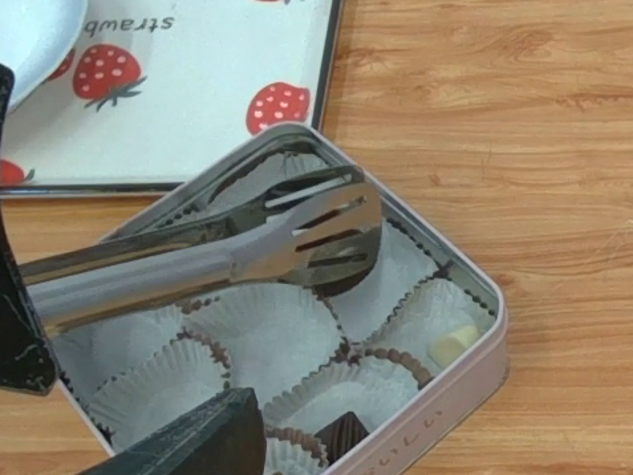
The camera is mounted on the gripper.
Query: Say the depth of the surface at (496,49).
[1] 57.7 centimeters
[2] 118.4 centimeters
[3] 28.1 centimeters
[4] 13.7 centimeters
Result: [1] 57.7 centimeters
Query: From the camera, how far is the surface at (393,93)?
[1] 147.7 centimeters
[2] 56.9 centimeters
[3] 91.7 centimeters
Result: [2] 56.9 centimeters
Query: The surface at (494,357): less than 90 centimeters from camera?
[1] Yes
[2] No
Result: [1] Yes
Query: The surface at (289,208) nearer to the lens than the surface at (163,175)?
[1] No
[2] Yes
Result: [2] Yes
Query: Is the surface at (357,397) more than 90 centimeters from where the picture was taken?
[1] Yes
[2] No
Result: [2] No
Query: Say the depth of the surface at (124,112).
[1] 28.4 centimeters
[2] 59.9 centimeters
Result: [2] 59.9 centimeters
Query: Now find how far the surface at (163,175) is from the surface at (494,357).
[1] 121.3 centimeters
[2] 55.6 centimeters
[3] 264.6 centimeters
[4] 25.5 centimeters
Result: [4] 25.5 centimeters
